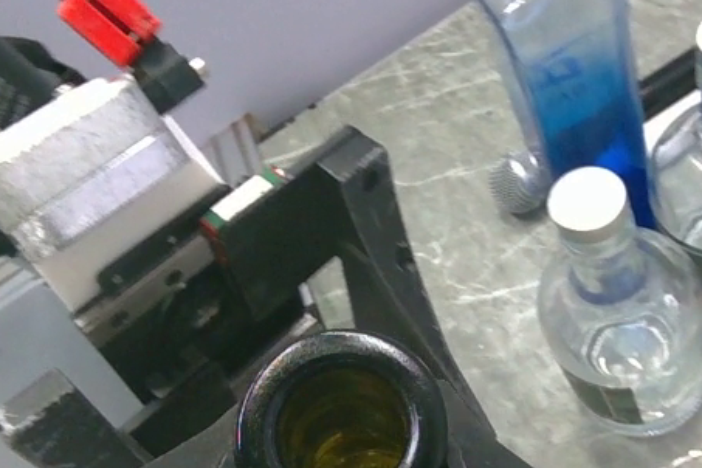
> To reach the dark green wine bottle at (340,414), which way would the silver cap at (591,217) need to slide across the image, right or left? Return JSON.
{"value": "left"}
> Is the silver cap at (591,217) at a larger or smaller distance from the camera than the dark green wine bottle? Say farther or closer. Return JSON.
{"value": "farther"}
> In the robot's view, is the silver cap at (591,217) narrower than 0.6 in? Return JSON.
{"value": false}
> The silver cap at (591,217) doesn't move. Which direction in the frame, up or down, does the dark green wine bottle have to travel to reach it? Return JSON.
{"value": "up"}
